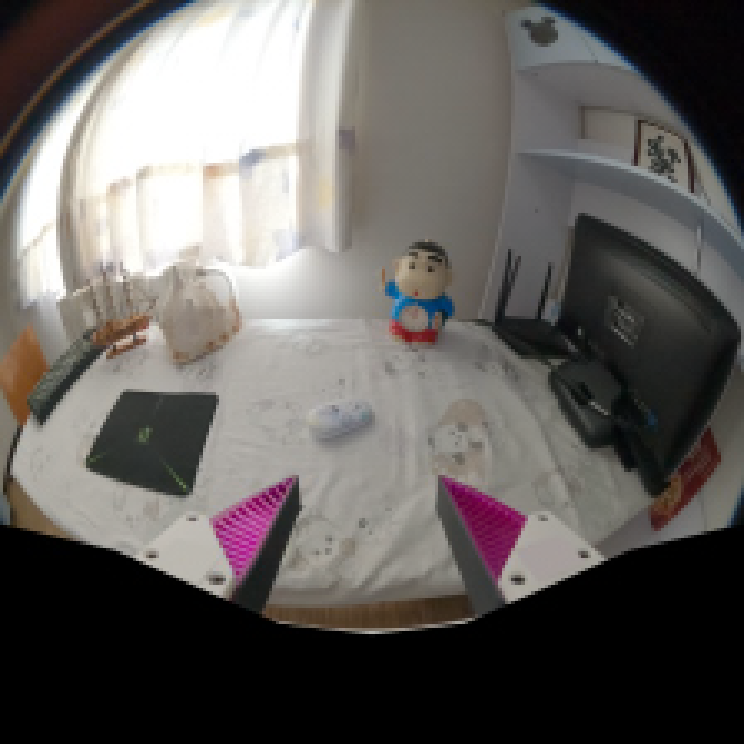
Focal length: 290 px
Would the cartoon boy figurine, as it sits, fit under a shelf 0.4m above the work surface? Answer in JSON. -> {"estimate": true}
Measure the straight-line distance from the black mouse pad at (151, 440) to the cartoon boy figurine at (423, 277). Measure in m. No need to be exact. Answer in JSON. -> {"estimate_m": 0.57}
